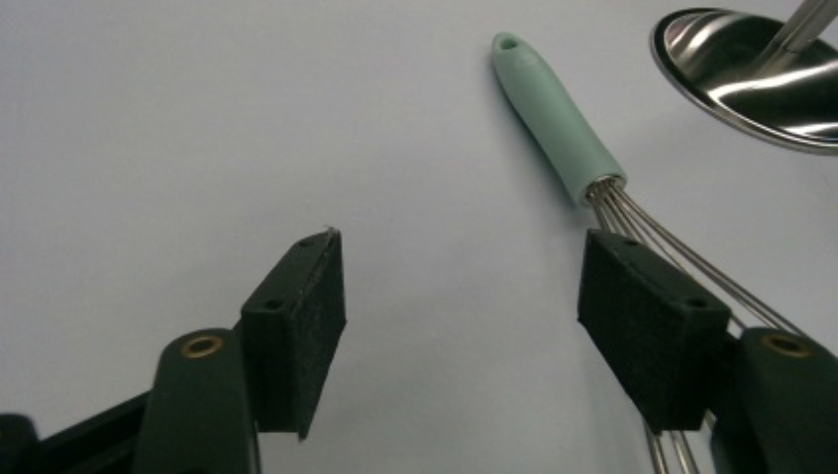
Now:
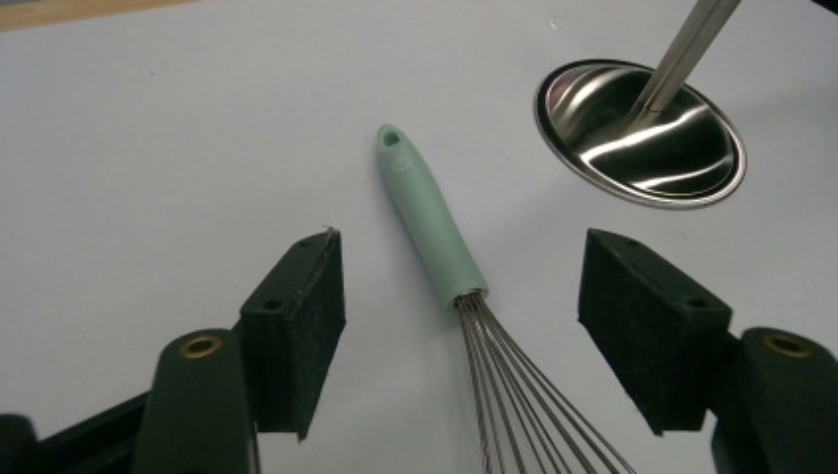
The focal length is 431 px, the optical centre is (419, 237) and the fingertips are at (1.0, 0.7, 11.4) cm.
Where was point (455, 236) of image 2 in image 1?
[584, 128]
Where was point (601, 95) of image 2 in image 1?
[731, 33]
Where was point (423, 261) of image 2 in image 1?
[548, 156]
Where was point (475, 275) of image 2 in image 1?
[610, 163]
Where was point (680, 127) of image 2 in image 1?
[826, 73]
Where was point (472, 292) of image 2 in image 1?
[608, 178]
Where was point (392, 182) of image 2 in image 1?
[511, 81]
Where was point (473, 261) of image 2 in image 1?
[607, 151]
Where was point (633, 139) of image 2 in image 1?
[769, 80]
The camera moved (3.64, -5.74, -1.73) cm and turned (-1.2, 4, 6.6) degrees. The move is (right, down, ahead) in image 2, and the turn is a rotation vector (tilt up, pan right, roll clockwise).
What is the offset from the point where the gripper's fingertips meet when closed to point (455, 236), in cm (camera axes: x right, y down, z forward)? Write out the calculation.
In image 1: (584, 128)
Lens distortion: small
With the camera's turn undone = (584, 128) rotated by (1.2, -4, -6.6) degrees = (538, 105)
Parallax in y = 105 - 236 = -131 px
Pixels from centre = 105 - 237 = -132 px
Depth = (focal length × move down - pixels from centre × move ahead) / parallax = (431 × (-5.74) - (-132) × (-1.73)) / (-131) = (-2473.94 - 228.36) / (-131) = -2702.3 / (-131) = 20.6 cm
Right of the camera = (x - centre x) × depth / focal length = (455 - 419) × 20.6 / 431 = 1.7 cm
Down from the camera = (y - centre y) × depth / focal length = (236 - 237) × 20.6 / 431 = 0.0 cm
From the fingertips = (right, down, depth) - fingertips = (1.7, 0.0, 20.6) - (1.0, 0.7, 11.4) = (0.7, -0.7, 9.2) cm
Would the fingertips close on that exact spot? no
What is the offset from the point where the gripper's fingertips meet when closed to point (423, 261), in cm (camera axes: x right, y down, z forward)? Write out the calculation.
In image 1: (548, 156)
Lens distortion: small
With the camera's turn undone = (548, 156) rotated by (1.2, -4, -6.6) degrees = (506, 136)
Parallax in y = 136 - 261 = -125 px
Pixels from centre = 136 - 237 = -101 px
Depth = (focal length × move down - pixels from centre × move ahead) / parallax = (431 × (-5.74) - (-101) × (-1.73)) / (-125) = (-2473.94 - 174.73) / (-125) = -2648.67 / (-125) = 21.2 cm
Right of the camera = (x - centre x) × depth / focal length = (423 - 419) × 21.2 / 431 = 0.2 cm
Down from the camera = (y - centre y) × depth / focal length = (261 - 237) × 21.2 / 431 = 1.2 cm
From the fingertips = (right, down, depth) - fingertips = (0.2, 1.2, 21.2) - (1.0, 0.7, 11.4) = (-0.8, 0.5, 9.8) cm
Would the fingertips close on that exact spot? no
